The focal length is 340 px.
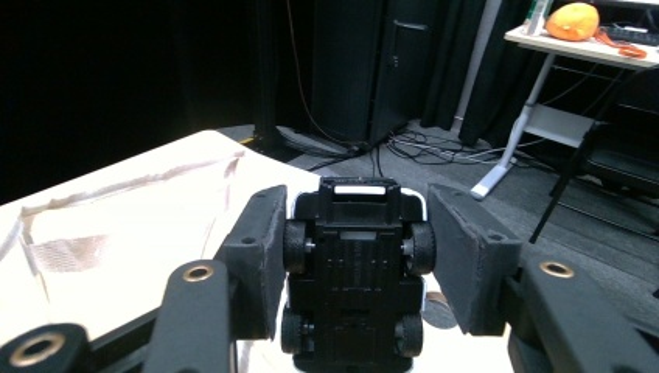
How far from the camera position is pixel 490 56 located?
5.441 feet

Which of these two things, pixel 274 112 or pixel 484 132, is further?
pixel 484 132

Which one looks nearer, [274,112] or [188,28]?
[188,28]

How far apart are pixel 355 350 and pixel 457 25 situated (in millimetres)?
1962

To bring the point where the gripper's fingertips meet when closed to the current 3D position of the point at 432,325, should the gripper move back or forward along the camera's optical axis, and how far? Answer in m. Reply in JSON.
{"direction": "forward", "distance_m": 0.251}

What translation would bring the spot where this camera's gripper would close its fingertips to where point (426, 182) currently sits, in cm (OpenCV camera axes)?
(46.2, -2.4, 151.6)

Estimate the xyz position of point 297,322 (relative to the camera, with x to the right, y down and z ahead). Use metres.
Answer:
(-0.009, 0.038, 0.095)

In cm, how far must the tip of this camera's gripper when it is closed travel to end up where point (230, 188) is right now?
24.9

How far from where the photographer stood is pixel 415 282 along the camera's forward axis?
0.309ft

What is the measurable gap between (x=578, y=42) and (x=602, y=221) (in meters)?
0.806

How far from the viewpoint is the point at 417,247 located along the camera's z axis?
9.1cm

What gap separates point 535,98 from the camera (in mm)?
1496

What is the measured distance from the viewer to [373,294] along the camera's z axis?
3.71 inches

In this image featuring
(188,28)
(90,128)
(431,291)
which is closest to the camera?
(431,291)

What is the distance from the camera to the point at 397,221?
0.311ft

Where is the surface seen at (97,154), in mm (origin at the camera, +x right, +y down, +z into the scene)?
(-803, -109, 1163)

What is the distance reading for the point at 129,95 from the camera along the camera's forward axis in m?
1.169

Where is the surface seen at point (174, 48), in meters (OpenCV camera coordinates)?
(-0.566, -0.505, 1.235)

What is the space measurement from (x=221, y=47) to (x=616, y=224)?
1.842 m

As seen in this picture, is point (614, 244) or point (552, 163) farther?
point (552, 163)

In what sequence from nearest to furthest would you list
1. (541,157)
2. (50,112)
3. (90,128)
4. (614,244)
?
(50,112) < (90,128) < (614,244) < (541,157)

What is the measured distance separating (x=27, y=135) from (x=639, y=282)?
207.4 centimetres

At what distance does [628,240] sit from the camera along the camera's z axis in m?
1.381

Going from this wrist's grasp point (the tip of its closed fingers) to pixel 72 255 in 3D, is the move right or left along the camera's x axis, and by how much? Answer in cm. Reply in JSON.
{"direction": "left", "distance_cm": 18.0}

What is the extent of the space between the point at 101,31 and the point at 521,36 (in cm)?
134.9

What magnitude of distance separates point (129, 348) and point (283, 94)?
1.637 m

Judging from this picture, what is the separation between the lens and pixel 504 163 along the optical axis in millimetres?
1697
